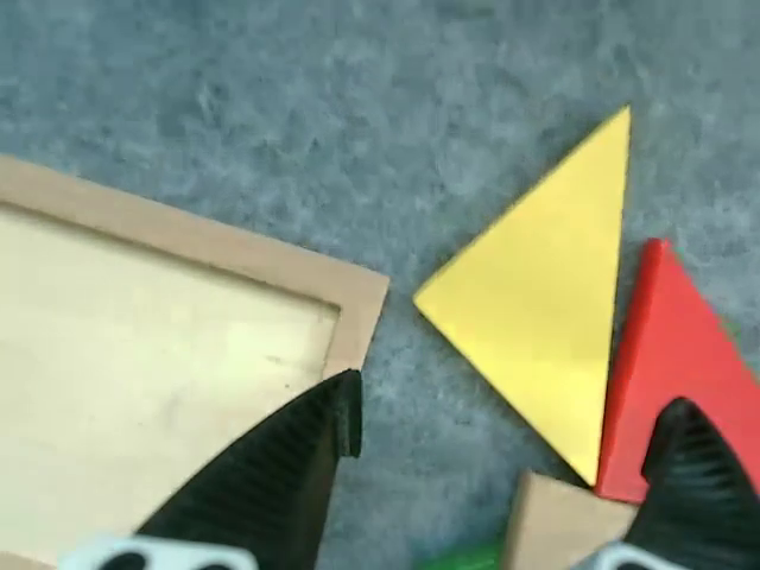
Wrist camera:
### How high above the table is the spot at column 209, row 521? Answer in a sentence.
Its height is 0.067 m.

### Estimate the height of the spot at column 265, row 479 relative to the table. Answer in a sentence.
Its height is 0.058 m.

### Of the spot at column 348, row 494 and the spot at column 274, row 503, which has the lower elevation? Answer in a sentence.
It's the spot at column 348, row 494.

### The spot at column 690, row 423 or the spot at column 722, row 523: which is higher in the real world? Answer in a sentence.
It's the spot at column 722, row 523.

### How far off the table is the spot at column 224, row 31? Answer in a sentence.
Its height is 0.000 m.

